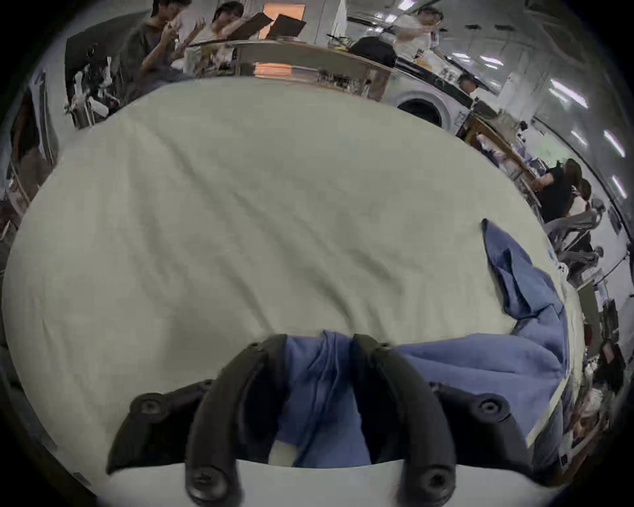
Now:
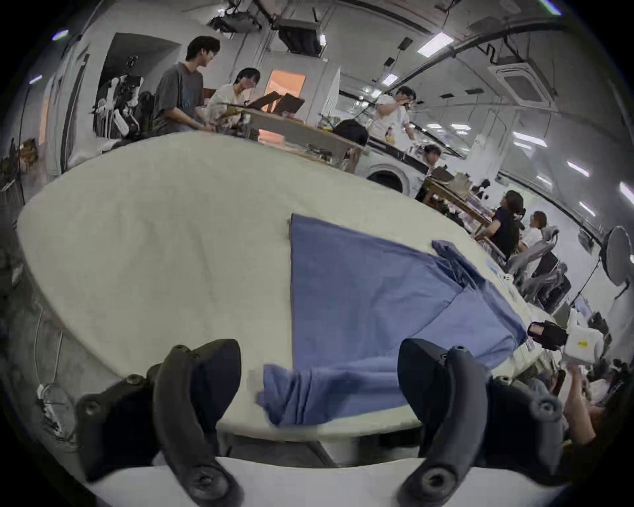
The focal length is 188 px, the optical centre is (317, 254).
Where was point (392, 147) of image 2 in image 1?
[427, 72]
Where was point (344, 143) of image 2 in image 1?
[366, 64]
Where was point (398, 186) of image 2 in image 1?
[436, 119]
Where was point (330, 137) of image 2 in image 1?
[347, 58]
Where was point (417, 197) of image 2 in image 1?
[459, 134]
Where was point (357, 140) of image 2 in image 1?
[382, 61]
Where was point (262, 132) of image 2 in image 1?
[258, 65]
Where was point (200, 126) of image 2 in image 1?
[178, 77]
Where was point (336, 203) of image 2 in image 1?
[379, 163]
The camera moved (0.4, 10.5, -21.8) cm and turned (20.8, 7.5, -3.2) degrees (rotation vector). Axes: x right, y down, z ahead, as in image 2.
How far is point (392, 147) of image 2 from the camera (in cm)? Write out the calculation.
Same point in image 1: (427, 72)
Lens distortion: too large to triangulate
Depth: about 122.8 cm
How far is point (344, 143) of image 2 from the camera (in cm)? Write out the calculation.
Same point in image 1: (366, 64)
Lens distortion: too large to triangulate
Depth: about 109.7 cm
